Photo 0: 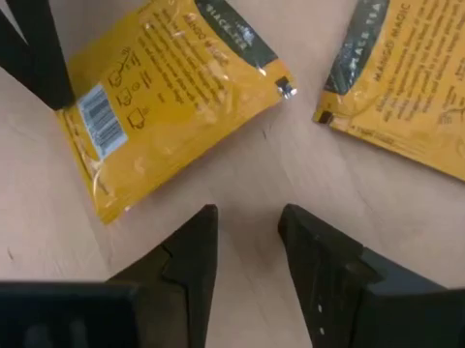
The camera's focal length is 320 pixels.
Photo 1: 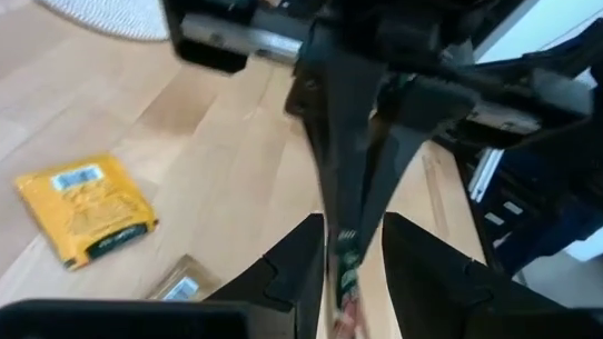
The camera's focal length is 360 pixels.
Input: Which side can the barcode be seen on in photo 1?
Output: left
